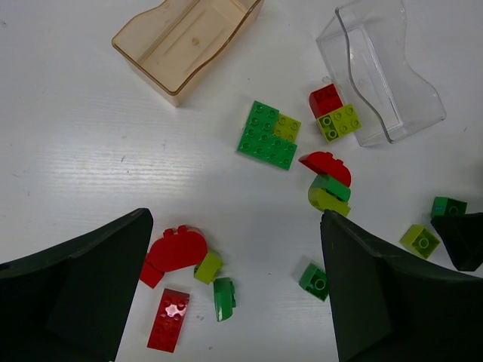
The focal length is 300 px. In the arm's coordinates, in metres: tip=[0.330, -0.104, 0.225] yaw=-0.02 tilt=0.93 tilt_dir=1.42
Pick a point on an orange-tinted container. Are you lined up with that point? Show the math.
Orange-tinted container: pixel (173, 43)
Spot straight below the gripper: (207, 203)
Error right in the picture ≈ -0.043 m
Error up in the picture ≈ 0.192 m
Picture right, in the arm's axes = (cos(yaw), sin(yaw)) = (cos(-0.02), sin(-0.02)) = (1.000, -0.020)
Picture up, in the arm's axes = (-sin(yaw), cos(yaw)) = (0.020, 1.000)
Move = error right * picture right + error up * picture up = -0.043 * (1.000, -0.020) + 0.192 * (0.020, 1.000) = (-0.039, 0.193) m
Target = tip + move = (0.330, -0.104) + (-0.039, 0.193) = (0.291, 0.089) m
Length of the move = sqrt((-0.039)^2 + 0.193^2) = 0.197 m
Lined up (within 0.02 m)? 0.197 >= 0.02, so no
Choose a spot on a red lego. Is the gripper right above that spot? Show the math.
Red lego: pixel (173, 305)
Spot straight below the gripper: (207, 203)
Error right in the picture ≈ -0.038 m
Error up in the picture ≈ -0.116 m
Picture right, in the arm's axes = (cos(yaw), sin(yaw)) = (cos(-0.02), sin(-0.02)) = (1.000, -0.020)
Picture up, in the arm's axes = (-sin(yaw), cos(yaw)) = (0.020, 1.000)
Move = error right * picture right + error up * picture up = -0.038 * (1.000, -0.020) + (-0.116) * (0.020, 1.000) = (-0.040, -0.115) m
Target = tip + move = (0.330, -0.104) + (-0.040, -0.115) = (0.290, -0.219) m
Length of the move = sqrt((-0.040)^2 + (-0.115)^2) = 0.122 m
Lined up (within 0.02 m)? 0.122 >= 0.02, so no
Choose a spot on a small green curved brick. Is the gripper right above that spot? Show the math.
Small green curved brick: pixel (418, 240)
Spot straight below the gripper: (207, 203)
Error right in the picture ≈ 0.271 m
Error up in the picture ≈ -0.048 m
Picture right, in the arm's axes = (cos(yaw), sin(yaw)) = (cos(-0.02), sin(-0.02)) = (1.000, -0.020)
Picture up, in the arm's axes = (-sin(yaw), cos(yaw)) = (0.020, 1.000)
Move = error right * picture right + error up * picture up = 0.271 * (1.000, -0.020) + (-0.048) * (0.020, 1.000) = (0.270, -0.053) m
Target = tip + move = (0.330, -0.104) + (0.270, -0.053) = (0.600, -0.157) m
Length of the move = sqrt(0.270^2 + (-0.053)^2) = 0.275 m
Lined up (within 0.02 m)? 0.275 >= 0.02, so no
